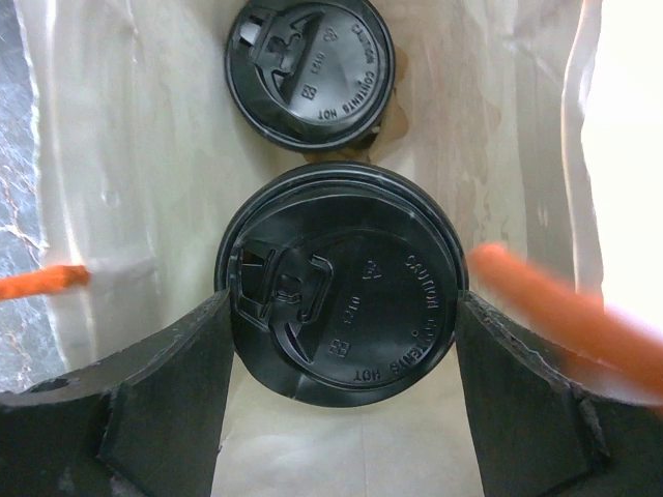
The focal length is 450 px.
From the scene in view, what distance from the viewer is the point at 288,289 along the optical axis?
5.66 inches

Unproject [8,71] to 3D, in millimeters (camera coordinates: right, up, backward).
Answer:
(-189, 104, -270)

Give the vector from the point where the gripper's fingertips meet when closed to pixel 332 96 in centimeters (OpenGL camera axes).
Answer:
(-0.5, 9.0, -6.6)

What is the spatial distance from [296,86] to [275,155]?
62mm

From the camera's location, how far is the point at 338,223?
0.460 ft

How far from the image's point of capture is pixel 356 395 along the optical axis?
152 mm

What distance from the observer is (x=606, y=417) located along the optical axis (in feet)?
0.192

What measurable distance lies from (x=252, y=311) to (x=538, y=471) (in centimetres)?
9.2

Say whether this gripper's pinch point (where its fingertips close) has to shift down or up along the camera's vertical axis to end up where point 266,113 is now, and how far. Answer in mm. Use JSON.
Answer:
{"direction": "up", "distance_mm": 82}

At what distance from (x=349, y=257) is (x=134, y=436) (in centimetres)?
8.2

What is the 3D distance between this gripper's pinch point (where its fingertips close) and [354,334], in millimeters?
12

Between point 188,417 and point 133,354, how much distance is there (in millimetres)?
19

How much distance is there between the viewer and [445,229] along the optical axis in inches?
5.65

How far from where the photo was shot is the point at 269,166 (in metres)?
0.266

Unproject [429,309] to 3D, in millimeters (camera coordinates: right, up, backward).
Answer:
(32, -20, -147)

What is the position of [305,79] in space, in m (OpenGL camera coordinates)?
(-0.012, 0.080, -0.213)

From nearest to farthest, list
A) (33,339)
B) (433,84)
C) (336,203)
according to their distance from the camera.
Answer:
1. (336,203)
2. (433,84)
3. (33,339)

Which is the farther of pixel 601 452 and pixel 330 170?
pixel 330 170

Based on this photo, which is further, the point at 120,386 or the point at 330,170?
the point at 330,170

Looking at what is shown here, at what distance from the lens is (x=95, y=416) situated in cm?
6.5

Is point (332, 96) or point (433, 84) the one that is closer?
point (332, 96)

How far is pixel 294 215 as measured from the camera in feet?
0.456

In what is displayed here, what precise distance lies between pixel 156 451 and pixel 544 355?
0.078 metres

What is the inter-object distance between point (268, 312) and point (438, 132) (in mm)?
168

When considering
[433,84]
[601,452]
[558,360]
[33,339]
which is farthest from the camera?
[33,339]

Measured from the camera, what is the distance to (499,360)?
10.1 cm

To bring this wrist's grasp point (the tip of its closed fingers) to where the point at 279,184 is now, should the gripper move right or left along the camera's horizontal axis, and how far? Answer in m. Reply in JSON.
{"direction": "left", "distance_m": 0.021}
